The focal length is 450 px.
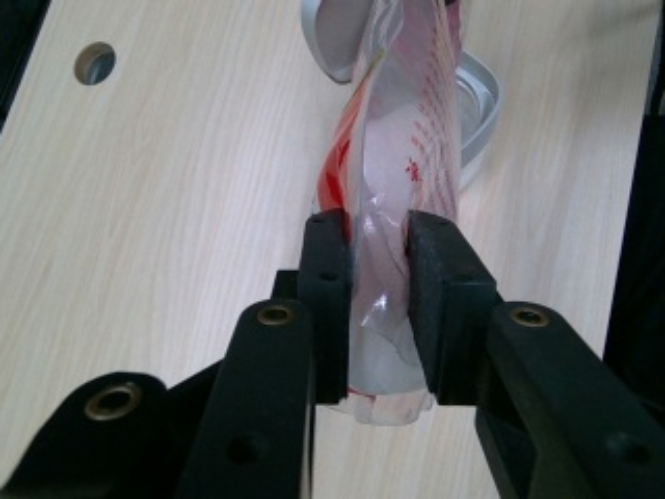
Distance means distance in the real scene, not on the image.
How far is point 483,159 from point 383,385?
11.50 inches

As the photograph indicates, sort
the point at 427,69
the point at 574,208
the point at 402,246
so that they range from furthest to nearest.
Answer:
the point at 574,208 → the point at 427,69 → the point at 402,246

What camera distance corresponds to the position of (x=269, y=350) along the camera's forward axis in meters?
0.069

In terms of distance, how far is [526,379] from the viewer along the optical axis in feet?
0.204

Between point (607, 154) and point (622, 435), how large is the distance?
0.360 m

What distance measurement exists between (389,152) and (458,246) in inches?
1.54

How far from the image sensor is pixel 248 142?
41.7 cm

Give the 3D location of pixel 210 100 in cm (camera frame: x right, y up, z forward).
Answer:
(-11.6, 14.2, 43.5)

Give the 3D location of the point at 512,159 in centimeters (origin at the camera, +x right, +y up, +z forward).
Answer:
(14.7, 7.4, 36.2)

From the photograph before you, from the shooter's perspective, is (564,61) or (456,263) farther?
(564,61)

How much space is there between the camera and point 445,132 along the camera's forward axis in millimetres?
149

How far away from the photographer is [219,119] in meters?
0.428

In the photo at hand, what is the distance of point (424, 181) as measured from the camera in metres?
0.128

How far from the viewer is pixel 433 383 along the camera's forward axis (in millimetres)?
90

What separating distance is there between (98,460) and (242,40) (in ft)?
1.488

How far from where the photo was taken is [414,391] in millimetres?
125

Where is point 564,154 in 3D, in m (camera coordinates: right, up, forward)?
(0.186, 0.076, 0.353)

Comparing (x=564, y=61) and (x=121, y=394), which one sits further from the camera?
(x=564, y=61)

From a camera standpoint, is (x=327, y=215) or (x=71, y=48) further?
(x=71, y=48)

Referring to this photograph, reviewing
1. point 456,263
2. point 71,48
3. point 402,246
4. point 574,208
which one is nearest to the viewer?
point 456,263

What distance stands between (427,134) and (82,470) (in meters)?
0.114

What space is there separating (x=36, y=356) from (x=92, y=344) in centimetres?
6.0

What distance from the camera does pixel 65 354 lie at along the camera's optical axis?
41.7 cm
